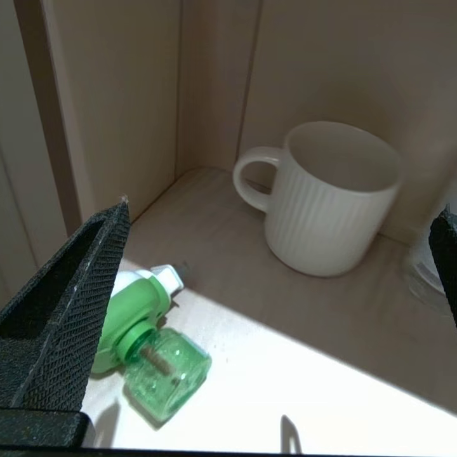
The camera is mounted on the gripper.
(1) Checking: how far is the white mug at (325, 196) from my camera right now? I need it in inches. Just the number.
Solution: 11.2
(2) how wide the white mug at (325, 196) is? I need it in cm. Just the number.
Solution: 11.9
